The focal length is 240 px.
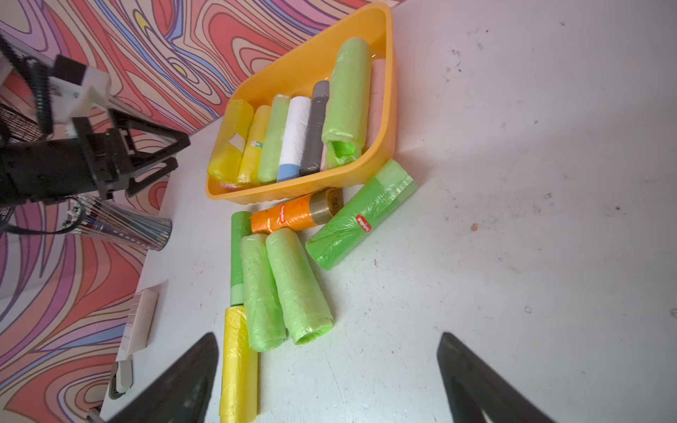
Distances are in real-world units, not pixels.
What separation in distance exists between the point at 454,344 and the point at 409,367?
0.187 m

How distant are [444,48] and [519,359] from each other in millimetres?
354

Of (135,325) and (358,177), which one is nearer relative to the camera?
(358,177)

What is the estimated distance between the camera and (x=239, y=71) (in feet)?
1.932

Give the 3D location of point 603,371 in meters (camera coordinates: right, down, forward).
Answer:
(0.199, 0.107, 0.171)

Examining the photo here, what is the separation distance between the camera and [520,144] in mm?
244

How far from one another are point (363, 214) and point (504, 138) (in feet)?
0.551

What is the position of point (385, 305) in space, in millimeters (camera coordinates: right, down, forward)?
(67, 99, 269)

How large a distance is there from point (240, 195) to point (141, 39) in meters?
0.475

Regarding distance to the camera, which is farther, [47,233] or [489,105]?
[47,233]

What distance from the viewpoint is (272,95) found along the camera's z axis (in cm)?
49.5

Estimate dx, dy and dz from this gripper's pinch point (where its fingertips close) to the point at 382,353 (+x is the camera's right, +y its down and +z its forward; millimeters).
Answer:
(59, 92, 161)

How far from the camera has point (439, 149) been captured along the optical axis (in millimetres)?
290

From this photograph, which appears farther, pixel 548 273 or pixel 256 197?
pixel 256 197

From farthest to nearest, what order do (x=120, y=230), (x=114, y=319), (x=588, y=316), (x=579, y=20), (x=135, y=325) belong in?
1. (x=114, y=319)
2. (x=120, y=230)
3. (x=135, y=325)
4. (x=579, y=20)
5. (x=588, y=316)

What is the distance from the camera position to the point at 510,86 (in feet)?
0.878

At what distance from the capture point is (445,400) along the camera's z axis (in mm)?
214

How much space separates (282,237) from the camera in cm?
33.3

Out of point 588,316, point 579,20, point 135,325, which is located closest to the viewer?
point 588,316

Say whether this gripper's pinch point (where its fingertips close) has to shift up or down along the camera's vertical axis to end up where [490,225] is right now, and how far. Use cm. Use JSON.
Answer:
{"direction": "up", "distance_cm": 3.7}

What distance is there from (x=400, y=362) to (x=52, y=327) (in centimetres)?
77.8

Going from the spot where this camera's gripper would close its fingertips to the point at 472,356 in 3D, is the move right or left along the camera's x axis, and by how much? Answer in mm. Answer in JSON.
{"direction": "right", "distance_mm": 47}

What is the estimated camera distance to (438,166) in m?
0.285

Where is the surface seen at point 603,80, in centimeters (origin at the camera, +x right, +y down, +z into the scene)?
(26.0, -11.4, 22.3)

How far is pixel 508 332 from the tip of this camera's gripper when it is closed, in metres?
0.197

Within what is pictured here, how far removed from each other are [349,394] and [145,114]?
89.9cm

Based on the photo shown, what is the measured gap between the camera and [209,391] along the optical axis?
0.295 feet
